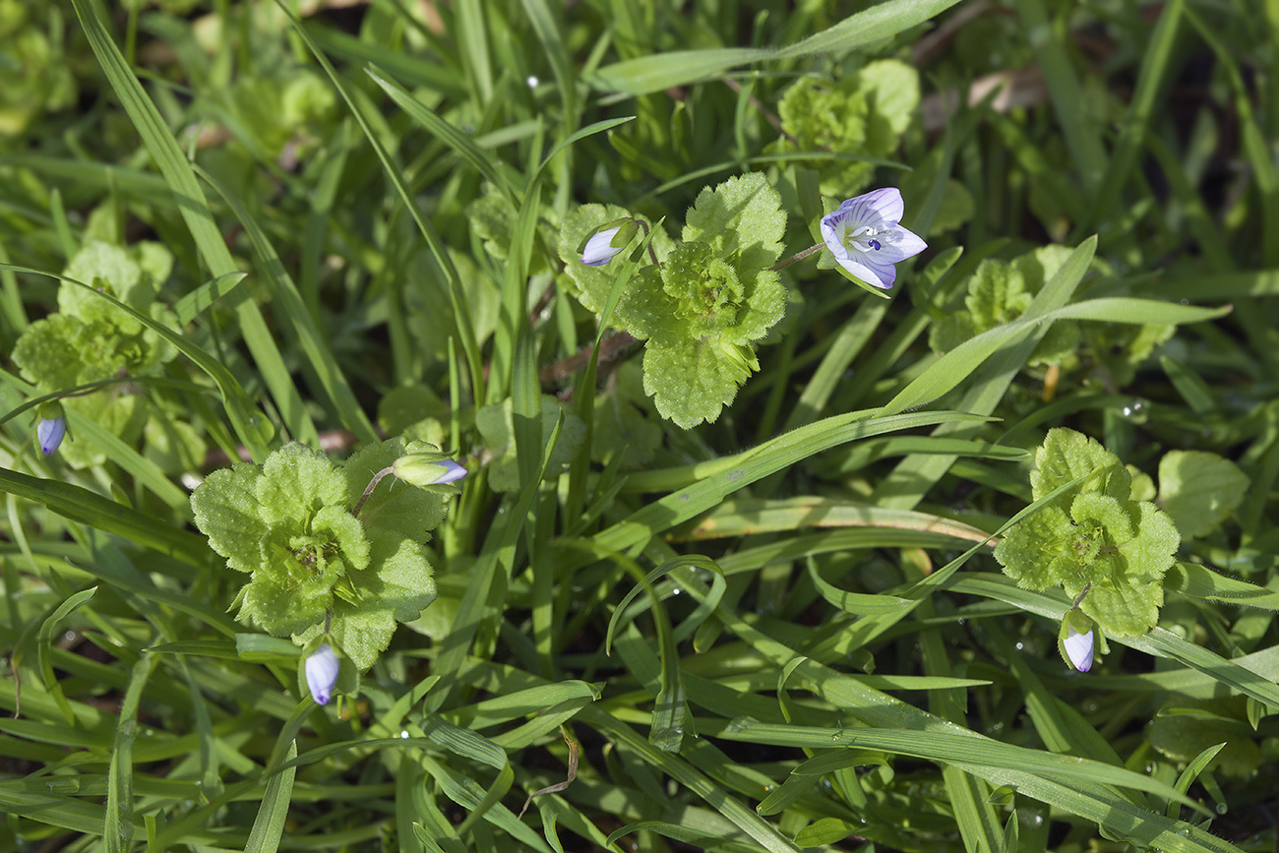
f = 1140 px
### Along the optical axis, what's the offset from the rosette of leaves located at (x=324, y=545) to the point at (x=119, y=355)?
That's about 2.1 cm.

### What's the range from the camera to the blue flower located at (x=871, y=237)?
The camera is 13.5 cm from the blue flower located at (x=871, y=237).

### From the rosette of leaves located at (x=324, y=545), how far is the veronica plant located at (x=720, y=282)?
Straight line: 5.6 cm.

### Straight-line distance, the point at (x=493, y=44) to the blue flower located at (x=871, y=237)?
roughly 8.3 cm

